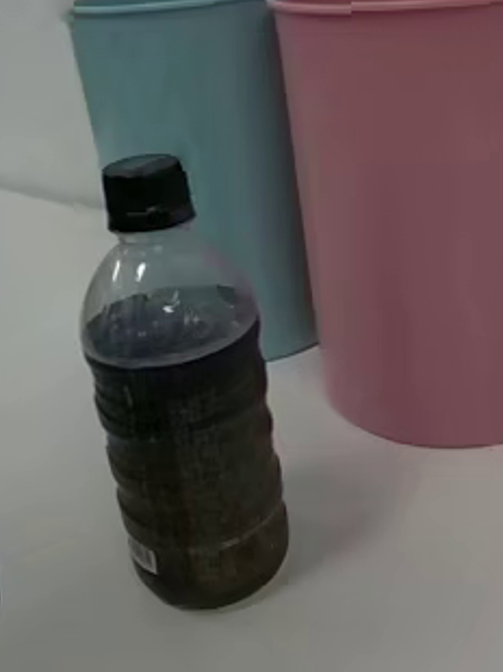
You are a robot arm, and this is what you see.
How far is it from the pink bin located at (447, 196) over to the light blue bin located at (209, 128)? (in centimeters) Digits only.
Answer:
15.5
how far away is the surface at (389, 506) from the surface at (118, 144)
(in centimeters) Digits only.
Answer:
25.6
Would the pink bin located at (447, 196) be more than 30 centimeters from the camera in this shot? Yes or no?
Answer:
yes
Given 70 centimeters, is the light blue bin located at (209, 128) nearer the camera than that? Yes or no?
Answer:
yes
Kindly provide the distance between the surface at (373, 608) and the surface at (7, 207). (in centimeters) Digits only.
Answer:
69.5
Work out how far the surface at (402, 432) is from the surface at (387, 163). (in centimeters) Digits only.
Answer:
14.6
